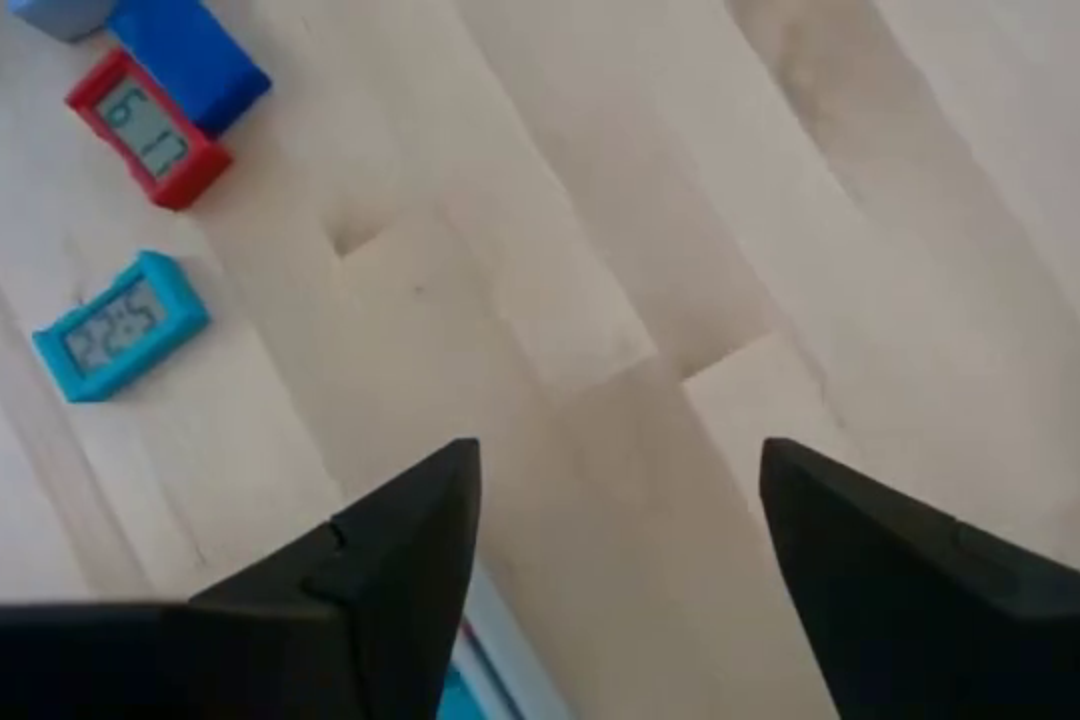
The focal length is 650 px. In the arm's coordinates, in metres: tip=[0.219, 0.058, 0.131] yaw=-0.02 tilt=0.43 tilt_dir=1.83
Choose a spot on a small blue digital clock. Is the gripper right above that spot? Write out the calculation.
Small blue digital clock: at (117, 337)
Spot straight below the gripper: (644, 420)
Error right in the picture ≈ -0.216 m
Error up in the picture ≈ 0.033 m
Picture right, in the arm's axes = (cos(yaw), sin(yaw)) = (cos(-0.02), sin(-0.02)) = (1.000, -0.020)
Picture up, in the arm's axes = (-sin(yaw), cos(yaw)) = (0.020, 1.000)
Move = error right * picture right + error up * picture up = -0.216 * (1.000, -0.020) + 0.033 * (0.020, 1.000) = (-0.215, 0.037) m
New position = tip + move = (0.219, 0.058) + (-0.215, 0.037) = (0.004, 0.095) m
Distance to move = sqrt((-0.215)^2 + 0.037^2) = 0.218 m
Lined up (within 0.02 m)? 0.218 >= 0.02, so no
